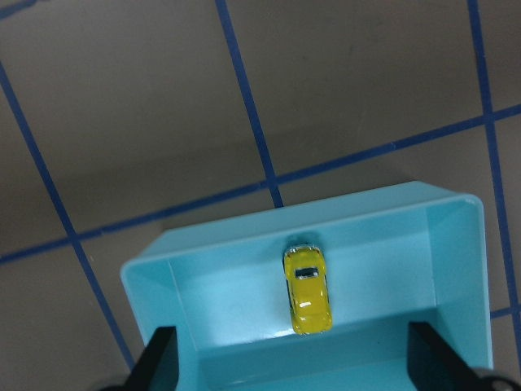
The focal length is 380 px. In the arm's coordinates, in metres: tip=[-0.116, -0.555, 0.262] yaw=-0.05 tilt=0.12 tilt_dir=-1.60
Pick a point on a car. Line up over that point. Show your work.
Car: pixel (303, 260)
Spot straight below the gripper: (272, 197)
Gap right in the image ≈ 0.031 m
Gap up in the image ≈ -0.065 m
Image right, in the arm's axes = (cos(yaw), sin(yaw)) = (cos(-0.05), sin(-0.05)) = (0.999, -0.050)
Image up, in the arm's axes = (-sin(yaw), cos(yaw)) = (0.050, 0.999)
Move = gap right · image right + gap up · image up = 0.031 · (0.999, -0.050) + (-0.065) · (0.050, 0.999) = (0.028, -0.066) m
New position = tip + move = (-0.116, -0.555) + (0.028, -0.066) = (-0.088, -0.621) m
Length of the move = √(0.028² + (-0.066)²) = 0.072 m
Lined up before moving (within 0.02 m)? 0.072 ≥ 0.02, so no
